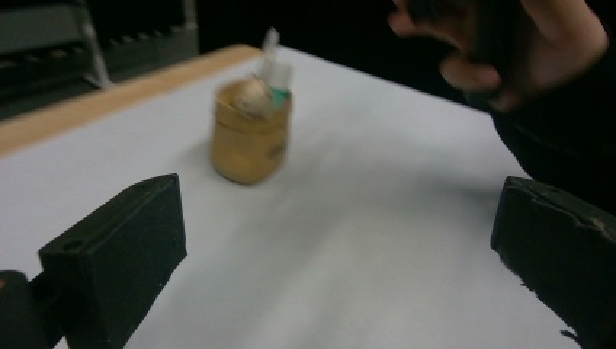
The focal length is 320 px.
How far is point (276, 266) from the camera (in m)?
0.246
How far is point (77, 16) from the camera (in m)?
1.414
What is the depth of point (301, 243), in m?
0.267
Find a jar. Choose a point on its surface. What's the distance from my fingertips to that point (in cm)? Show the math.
Where the fingertips would meet: pixel (334, 195), depth: about 11.4 cm
Jar: pixel (249, 134), depth: about 27.9 cm
Ahead = object depth - fingertip depth = 27.9 - 11.4 = 16.5 cm
Right of the fingertips: about -6.1 cm
Down from the fingertips: about -4.3 cm
Total distance = sqrt(ahead^2 + right^2 + down^2) = sqrt(16.5^2 + (-6.1)^2 + (-4.3)^2) = 18.1 cm
